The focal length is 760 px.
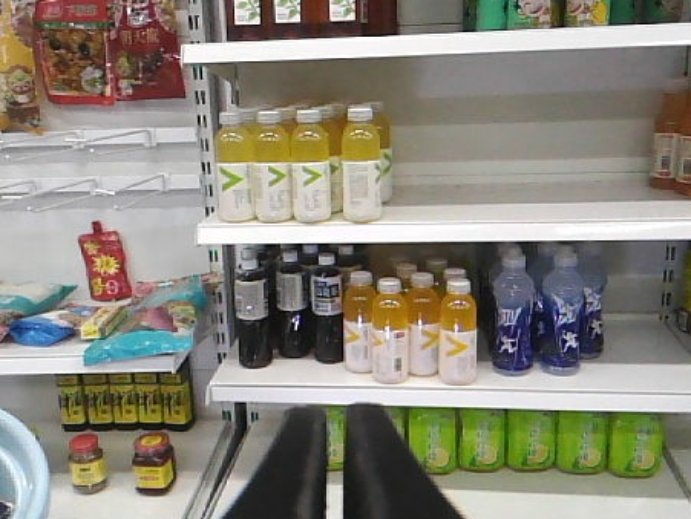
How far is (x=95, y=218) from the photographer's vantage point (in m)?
1.642

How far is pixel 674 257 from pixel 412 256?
555mm

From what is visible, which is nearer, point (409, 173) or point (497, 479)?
point (497, 479)

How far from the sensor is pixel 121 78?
60.58 inches

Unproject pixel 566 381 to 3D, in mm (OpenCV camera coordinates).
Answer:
(340, 190, 1180)

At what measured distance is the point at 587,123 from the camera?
4.867 ft

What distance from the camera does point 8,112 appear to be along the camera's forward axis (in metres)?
1.565

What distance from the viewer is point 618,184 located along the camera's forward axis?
4.858 ft

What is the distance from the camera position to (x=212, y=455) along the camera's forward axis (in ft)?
4.705

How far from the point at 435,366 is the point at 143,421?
65.5 centimetres

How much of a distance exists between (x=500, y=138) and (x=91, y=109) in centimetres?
83.4

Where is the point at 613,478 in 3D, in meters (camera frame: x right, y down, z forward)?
(0.467, 0.384, 1.336)

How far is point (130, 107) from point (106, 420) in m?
0.637

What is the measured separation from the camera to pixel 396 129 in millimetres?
1418

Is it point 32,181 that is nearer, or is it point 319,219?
point 319,219

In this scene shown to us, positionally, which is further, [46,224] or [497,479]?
[46,224]

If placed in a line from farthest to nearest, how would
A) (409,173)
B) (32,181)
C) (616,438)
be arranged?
(32,181) > (409,173) > (616,438)

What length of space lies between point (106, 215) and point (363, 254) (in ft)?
2.125

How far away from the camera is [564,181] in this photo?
151.8 cm

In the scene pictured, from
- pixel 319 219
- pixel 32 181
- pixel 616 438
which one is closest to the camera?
pixel 319 219

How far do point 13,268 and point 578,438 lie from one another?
1242 millimetres

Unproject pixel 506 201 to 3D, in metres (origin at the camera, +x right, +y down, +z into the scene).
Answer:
(0.291, -0.106, 1.385)

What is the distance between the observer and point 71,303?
5.452ft
